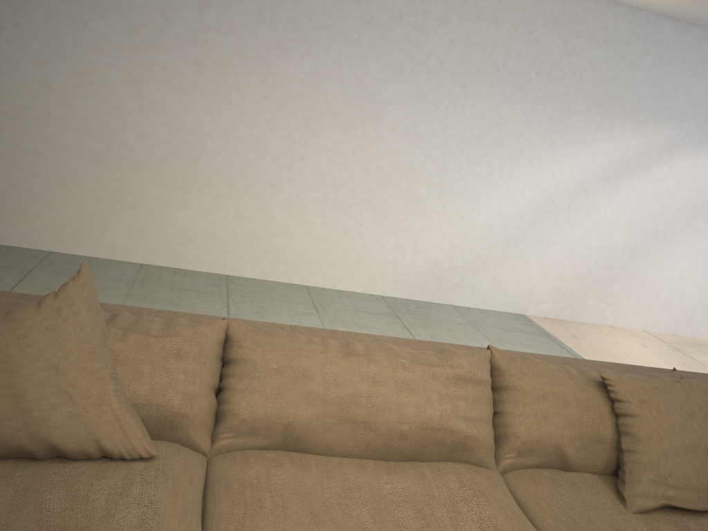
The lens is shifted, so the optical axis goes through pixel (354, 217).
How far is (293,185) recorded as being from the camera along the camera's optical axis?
4368mm

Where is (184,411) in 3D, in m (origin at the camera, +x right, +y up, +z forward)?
(-0.41, -0.47, 1.48)

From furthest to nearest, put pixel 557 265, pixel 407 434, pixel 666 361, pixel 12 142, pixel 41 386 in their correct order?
pixel 557 265 → pixel 666 361 → pixel 12 142 → pixel 407 434 → pixel 41 386

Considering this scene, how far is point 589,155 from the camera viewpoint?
4809mm

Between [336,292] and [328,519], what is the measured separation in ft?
10.4

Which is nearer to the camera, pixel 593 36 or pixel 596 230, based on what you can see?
pixel 593 36

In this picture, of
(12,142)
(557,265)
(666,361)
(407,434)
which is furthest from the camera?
(557,265)

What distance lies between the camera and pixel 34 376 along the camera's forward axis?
1.33 metres

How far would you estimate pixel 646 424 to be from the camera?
171 centimetres

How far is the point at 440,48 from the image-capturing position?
440cm

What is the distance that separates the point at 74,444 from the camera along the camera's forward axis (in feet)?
4.34

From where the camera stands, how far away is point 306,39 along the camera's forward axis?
4.19 metres

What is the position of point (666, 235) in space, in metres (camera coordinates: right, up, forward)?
(2.61, -0.15, 5.10)

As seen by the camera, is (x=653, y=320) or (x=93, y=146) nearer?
(x=93, y=146)

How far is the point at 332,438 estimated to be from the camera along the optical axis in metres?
1.58

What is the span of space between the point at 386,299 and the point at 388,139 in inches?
46.9

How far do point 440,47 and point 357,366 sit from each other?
3.26 m

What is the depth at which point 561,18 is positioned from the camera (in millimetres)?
4538

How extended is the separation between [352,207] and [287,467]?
307cm

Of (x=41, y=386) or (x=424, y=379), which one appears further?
(x=424, y=379)

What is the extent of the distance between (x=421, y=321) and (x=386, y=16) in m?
2.14

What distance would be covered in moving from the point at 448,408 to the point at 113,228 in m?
3.18

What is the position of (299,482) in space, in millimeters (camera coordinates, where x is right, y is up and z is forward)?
(-131, -631, 1452)
